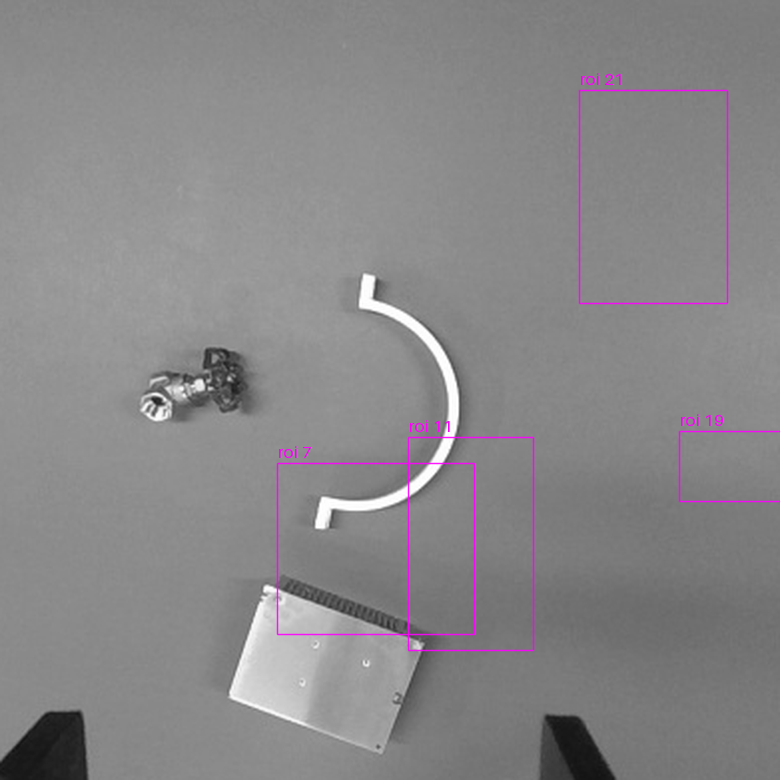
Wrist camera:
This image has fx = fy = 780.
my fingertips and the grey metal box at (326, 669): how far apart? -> I estimate 44.5 cm.
